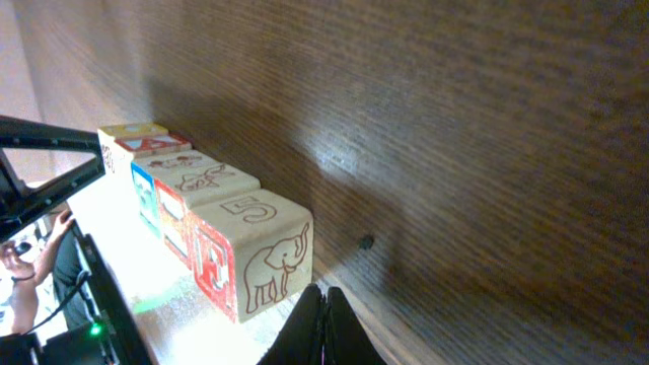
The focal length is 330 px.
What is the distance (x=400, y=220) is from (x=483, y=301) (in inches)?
1.03

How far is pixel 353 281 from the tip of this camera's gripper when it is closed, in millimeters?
14

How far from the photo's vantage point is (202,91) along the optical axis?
0.488 ft

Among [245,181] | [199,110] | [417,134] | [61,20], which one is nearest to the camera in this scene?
[417,134]

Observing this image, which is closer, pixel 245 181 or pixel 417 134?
pixel 417 134

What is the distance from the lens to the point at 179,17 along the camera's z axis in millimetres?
150

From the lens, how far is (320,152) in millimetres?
101

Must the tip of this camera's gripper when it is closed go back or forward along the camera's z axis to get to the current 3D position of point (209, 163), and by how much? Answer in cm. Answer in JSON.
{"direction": "forward", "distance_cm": 5.1}

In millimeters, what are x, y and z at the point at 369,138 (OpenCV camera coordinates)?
(13, -11, 87)

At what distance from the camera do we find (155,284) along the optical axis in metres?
0.290

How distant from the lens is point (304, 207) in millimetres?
113

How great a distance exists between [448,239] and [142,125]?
18.5cm

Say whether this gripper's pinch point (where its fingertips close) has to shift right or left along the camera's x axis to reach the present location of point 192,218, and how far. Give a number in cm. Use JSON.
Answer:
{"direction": "left", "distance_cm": 4.2}

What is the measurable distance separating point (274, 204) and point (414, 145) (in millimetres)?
56

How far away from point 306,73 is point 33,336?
50.7 centimetres

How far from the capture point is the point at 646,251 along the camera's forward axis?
5.2cm

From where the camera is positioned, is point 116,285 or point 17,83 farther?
point 17,83

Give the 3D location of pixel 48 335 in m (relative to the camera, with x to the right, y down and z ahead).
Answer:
(-0.346, 0.194, 0.412)

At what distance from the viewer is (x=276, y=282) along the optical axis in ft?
0.348

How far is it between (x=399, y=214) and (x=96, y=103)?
1.091 feet

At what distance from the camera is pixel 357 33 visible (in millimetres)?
82

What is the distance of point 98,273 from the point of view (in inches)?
19.42

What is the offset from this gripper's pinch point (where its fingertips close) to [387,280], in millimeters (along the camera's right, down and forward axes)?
(19, -7, -2)

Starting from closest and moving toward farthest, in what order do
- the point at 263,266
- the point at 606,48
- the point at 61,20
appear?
1. the point at 606,48
2. the point at 263,266
3. the point at 61,20

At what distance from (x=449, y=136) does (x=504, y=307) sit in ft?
0.127

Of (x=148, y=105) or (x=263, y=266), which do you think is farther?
(x=148, y=105)

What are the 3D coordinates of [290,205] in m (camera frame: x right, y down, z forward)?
(-0.011, 0.008, 0.114)
